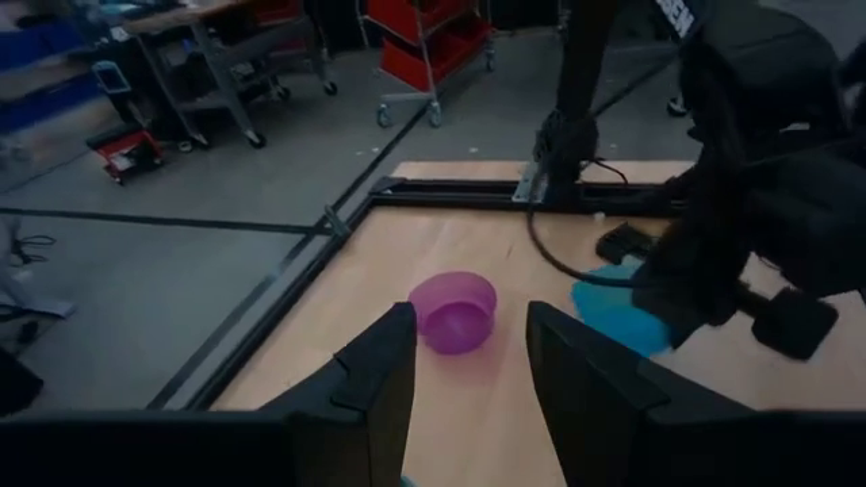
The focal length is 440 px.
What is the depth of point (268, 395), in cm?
55.2
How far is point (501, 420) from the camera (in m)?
0.465
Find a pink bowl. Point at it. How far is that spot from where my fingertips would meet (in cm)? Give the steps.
Where the fingertips would meet: pixel (476, 324), depth ≈ 11.0 cm
Pink bowl: pixel (452, 299), depth ≈ 59.2 cm
Forward = object depth - fingertip depth = 59.2 - 11.0 = 48.2 cm
Right of the fingertips ≈ 1.2 cm
Down from the fingertips ≈ 5.1 cm
Straight-line distance = sqrt(forward^2 + right^2 + down^2) = sqrt(48.2^2 + 1.2^2 + 5.1^2) = 48.5 cm
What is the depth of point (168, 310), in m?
2.010
